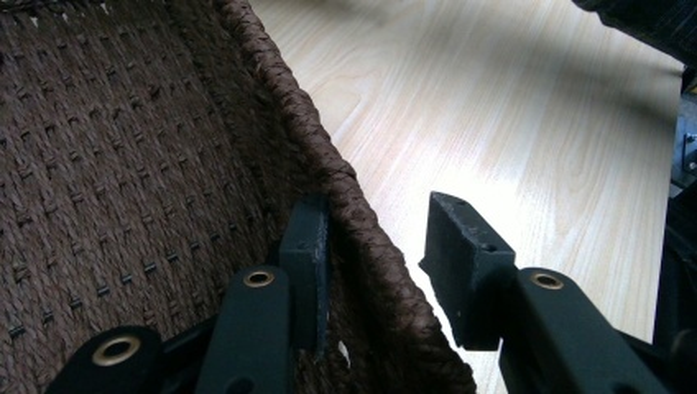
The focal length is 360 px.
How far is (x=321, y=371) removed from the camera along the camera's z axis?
0.170 meters

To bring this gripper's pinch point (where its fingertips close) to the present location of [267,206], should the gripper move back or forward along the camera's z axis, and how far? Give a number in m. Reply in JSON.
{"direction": "forward", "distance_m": 0.088}

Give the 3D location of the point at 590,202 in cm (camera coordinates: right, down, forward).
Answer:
(17.0, 0.4, 24.8)

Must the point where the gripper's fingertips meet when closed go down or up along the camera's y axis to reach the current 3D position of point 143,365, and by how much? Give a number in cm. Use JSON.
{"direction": "down", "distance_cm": 1.7}

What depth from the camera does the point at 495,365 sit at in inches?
7.48

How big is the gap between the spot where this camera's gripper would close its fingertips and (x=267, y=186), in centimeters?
10.6

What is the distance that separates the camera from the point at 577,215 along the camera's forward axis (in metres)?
0.241

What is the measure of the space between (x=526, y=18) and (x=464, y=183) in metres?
0.198

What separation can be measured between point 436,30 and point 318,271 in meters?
0.286

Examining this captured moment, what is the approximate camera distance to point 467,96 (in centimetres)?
27.3

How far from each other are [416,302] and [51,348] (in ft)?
0.551

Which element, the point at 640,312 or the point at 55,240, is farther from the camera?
the point at 640,312

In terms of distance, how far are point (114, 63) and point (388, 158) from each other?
0.186 metres

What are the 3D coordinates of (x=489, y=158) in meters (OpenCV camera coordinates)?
(0.099, -0.027, 0.250)

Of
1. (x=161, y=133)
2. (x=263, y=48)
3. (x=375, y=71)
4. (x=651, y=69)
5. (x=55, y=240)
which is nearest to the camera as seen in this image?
(x=263, y=48)

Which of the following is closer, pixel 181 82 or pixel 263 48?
pixel 263 48

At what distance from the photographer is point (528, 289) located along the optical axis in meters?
0.067

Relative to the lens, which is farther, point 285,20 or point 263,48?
point 285,20

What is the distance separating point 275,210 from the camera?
0.199 metres

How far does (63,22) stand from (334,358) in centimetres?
26.9

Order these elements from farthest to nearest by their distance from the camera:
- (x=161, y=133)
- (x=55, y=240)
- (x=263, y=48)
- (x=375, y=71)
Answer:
(x=375, y=71)
(x=161, y=133)
(x=55, y=240)
(x=263, y=48)

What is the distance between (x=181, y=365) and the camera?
2.42 inches

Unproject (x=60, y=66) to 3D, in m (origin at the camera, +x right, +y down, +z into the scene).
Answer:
(-0.177, -0.081, 0.217)

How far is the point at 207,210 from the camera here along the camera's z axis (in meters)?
0.196

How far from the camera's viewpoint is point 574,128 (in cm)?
27.6

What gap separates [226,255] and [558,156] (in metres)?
0.238

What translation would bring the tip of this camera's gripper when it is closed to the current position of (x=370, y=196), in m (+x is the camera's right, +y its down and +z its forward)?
(0.004, -0.008, 0.109)
